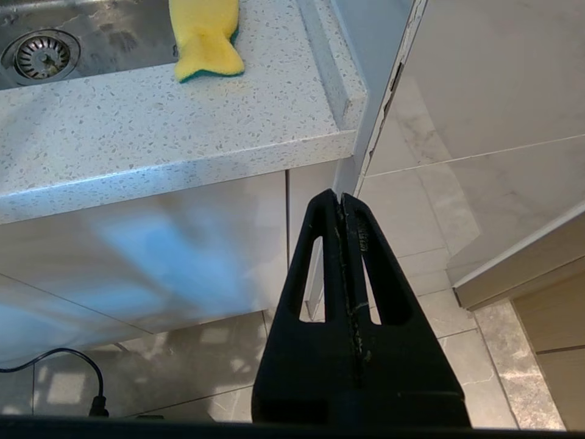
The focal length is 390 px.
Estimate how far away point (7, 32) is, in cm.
64.4
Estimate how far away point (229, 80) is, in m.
0.319
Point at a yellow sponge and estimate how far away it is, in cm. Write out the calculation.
Pixel: (205, 39)
Edge pixels: (176, 41), (233, 36)
Size in the image = √((233 - 176)² + (41 - 36)²) = 57 px
Real size ≈ 4.8 cm
Depth = focal length × real size / size in the image = 390 × 4.8 / 57 = 32.8 cm
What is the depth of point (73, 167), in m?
0.282
